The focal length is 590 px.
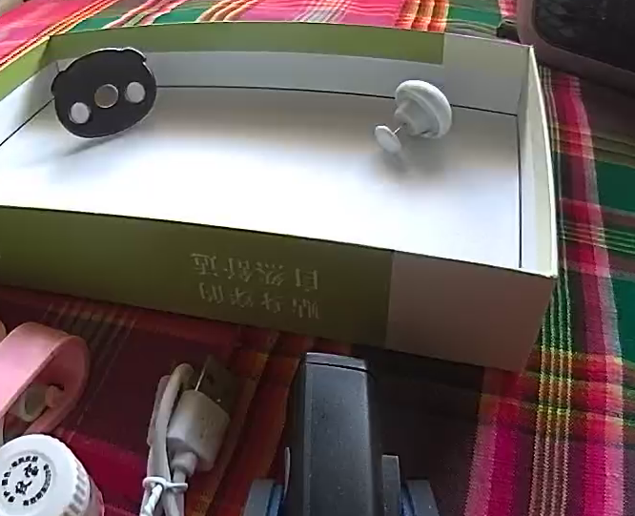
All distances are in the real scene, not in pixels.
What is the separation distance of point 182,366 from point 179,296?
2.8 centimetres

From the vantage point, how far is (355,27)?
0.242 meters

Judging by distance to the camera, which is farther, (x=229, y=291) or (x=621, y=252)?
(x=621, y=252)

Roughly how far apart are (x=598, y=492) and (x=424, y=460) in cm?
4.5

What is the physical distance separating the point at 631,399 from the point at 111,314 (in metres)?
0.154

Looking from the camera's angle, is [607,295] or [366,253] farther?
[607,295]

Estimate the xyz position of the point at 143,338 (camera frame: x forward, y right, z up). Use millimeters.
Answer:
(164, -50, -22)

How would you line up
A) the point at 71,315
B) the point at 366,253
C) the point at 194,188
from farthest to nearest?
the point at 194,188, the point at 71,315, the point at 366,253

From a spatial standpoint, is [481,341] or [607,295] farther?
[607,295]

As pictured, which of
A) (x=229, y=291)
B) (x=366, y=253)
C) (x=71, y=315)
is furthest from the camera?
(x=71, y=315)

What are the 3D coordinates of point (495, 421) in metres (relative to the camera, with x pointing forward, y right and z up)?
(0.139, 0.045, -0.040)

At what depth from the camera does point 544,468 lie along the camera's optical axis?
129mm

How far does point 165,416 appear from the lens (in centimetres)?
12.8

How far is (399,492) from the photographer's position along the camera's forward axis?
0.355 ft

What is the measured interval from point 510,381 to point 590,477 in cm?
3.4

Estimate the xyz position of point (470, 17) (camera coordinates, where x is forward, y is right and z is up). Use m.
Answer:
(0.367, 0.101, 0.166)

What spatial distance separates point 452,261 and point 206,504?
0.078 metres

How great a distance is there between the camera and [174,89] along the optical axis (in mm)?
281

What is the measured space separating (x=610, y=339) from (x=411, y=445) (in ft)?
0.234

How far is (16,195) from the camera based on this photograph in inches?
8.83

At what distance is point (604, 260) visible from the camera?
0.182 meters

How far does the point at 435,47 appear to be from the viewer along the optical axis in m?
0.237

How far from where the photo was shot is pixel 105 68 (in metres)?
0.246
